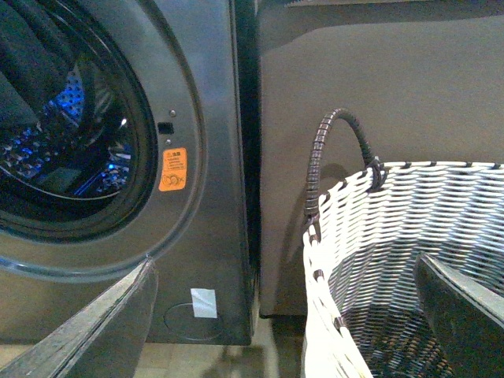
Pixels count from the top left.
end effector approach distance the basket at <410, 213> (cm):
26.6
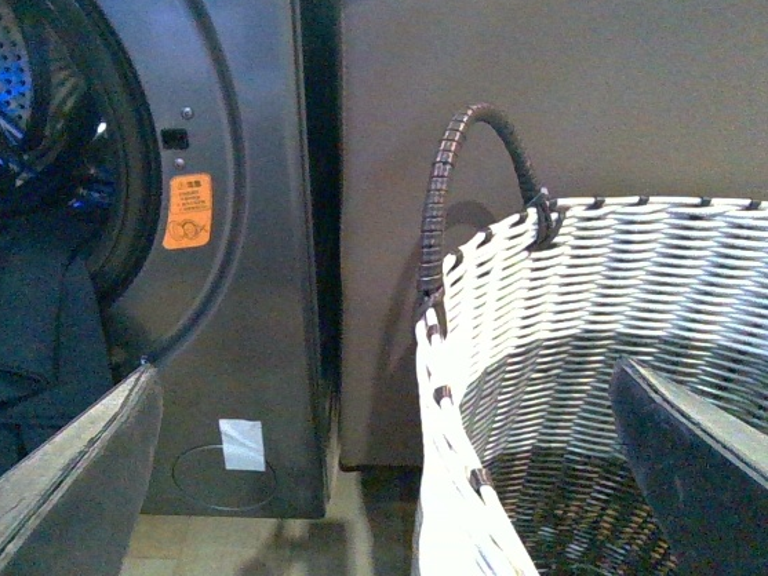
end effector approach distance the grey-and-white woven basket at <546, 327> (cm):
26.0
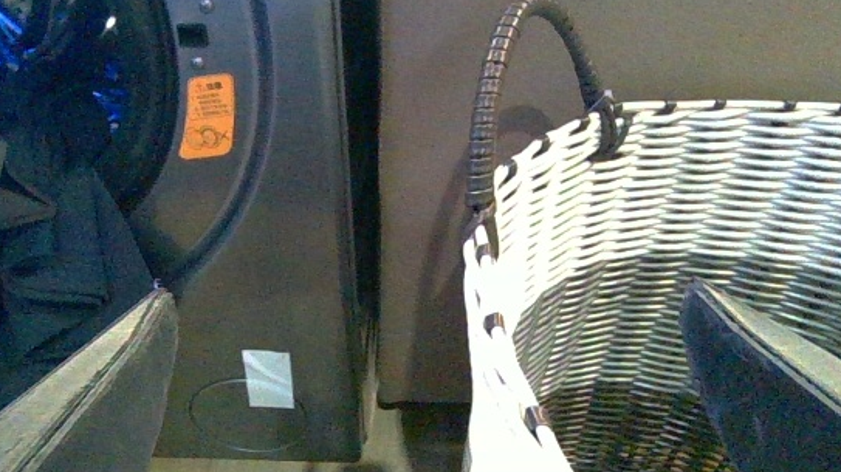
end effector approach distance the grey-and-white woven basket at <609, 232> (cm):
25.8
